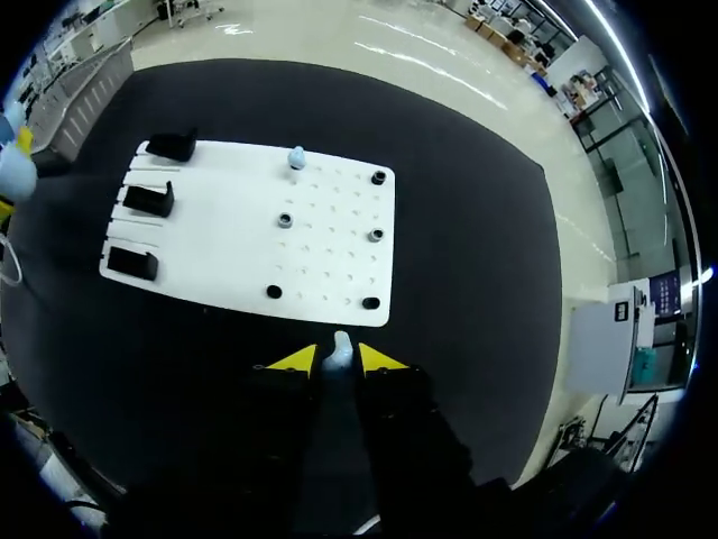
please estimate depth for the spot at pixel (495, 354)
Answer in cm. 23.8 cm
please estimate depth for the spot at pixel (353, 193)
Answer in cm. 22.0 cm
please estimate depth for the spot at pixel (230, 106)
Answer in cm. 21.3 cm
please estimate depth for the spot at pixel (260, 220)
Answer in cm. 19.4 cm
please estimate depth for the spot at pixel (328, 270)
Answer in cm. 20.1 cm
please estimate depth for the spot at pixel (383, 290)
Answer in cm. 21.0 cm
